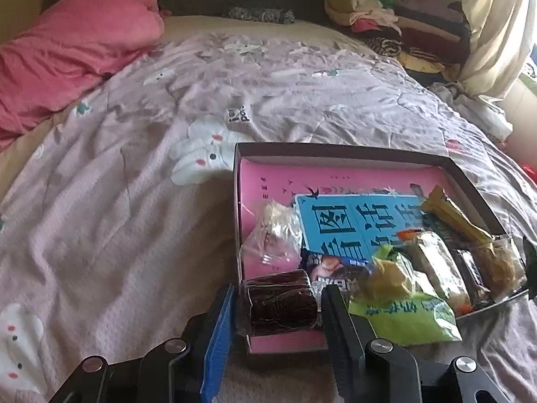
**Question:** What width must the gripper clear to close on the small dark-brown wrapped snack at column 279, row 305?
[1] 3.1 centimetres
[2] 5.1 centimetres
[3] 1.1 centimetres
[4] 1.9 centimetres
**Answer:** [1] 3.1 centimetres

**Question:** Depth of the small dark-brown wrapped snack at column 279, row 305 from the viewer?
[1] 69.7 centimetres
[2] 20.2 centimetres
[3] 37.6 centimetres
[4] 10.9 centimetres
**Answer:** [4] 10.9 centimetres

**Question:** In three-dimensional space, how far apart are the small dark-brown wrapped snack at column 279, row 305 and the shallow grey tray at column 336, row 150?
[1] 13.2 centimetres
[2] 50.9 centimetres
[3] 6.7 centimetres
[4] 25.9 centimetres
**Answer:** [4] 25.9 centimetres

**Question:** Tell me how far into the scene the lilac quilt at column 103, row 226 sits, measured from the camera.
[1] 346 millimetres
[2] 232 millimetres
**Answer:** [2] 232 millimetres

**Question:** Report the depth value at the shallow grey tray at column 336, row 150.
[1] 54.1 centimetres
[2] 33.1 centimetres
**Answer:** [2] 33.1 centimetres

